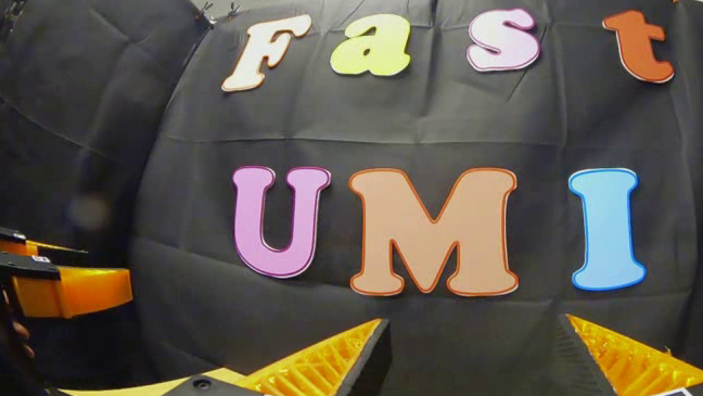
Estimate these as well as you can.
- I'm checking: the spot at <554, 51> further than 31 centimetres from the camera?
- Yes
